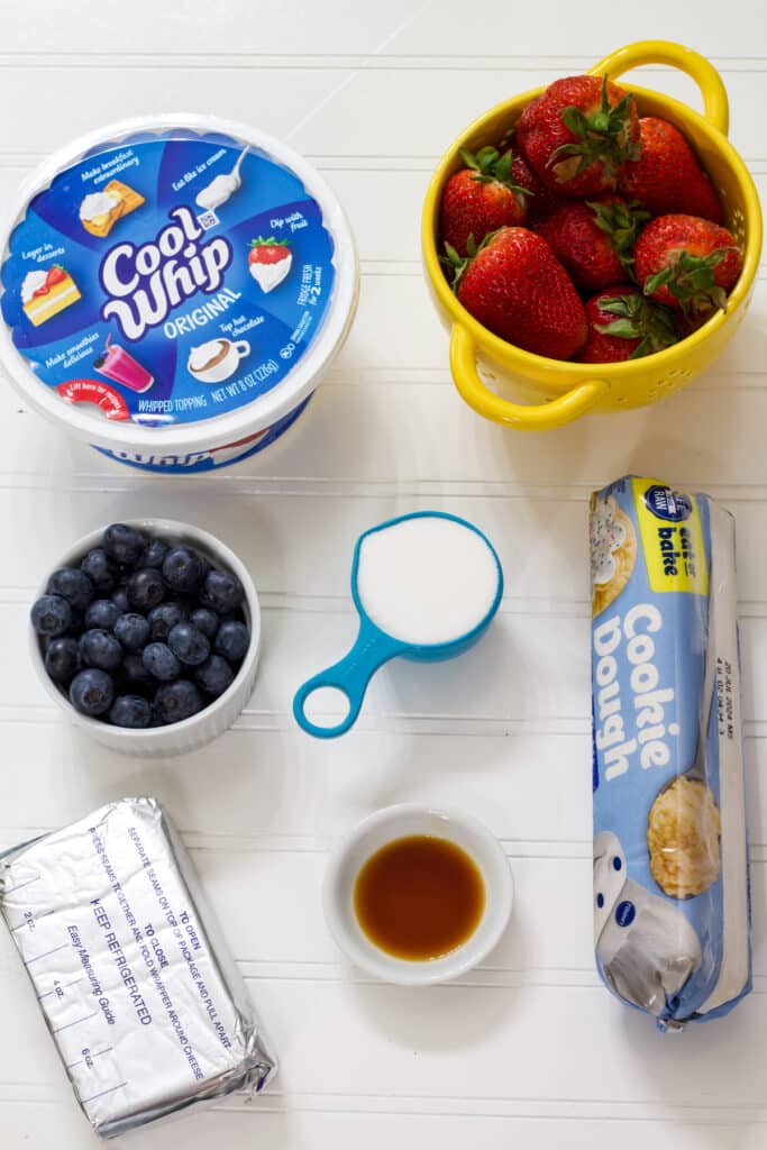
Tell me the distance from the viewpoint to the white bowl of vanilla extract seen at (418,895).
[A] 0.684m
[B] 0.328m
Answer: A
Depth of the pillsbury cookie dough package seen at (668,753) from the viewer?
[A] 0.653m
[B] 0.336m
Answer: A
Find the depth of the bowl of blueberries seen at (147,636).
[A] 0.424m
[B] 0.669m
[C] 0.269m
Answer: B
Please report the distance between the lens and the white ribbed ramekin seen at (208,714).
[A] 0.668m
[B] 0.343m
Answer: A
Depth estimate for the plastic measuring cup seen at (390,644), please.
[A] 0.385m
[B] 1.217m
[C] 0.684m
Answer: C
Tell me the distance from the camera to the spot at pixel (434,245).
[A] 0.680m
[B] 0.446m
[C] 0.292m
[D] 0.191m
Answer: A
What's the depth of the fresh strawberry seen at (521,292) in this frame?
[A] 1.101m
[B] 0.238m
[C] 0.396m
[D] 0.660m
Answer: D
